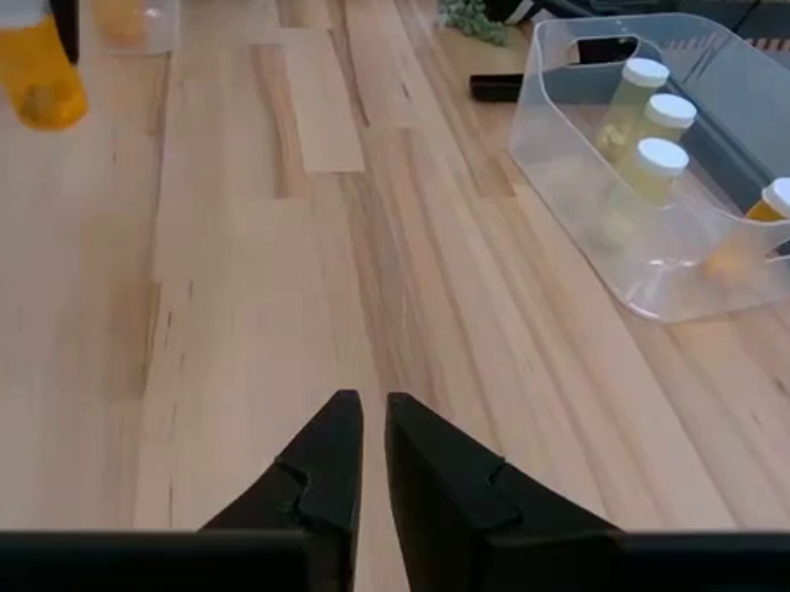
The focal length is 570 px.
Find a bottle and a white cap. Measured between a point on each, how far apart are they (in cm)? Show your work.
Bottle: at (39, 89), depth ≈ 28.4 cm
White cap: at (645, 72), depth ≈ 36.1 cm
Difference across the image ≈ 35.5 cm
Depth difference = 36.1 − 28.4 = 7.7 cm
Straight-line distance = √(difference across the image² + depth difference²) = √(35.5² + 7.7²) = 36.3 cm
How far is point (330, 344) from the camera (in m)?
0.288
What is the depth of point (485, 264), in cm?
33.1
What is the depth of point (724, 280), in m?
0.292
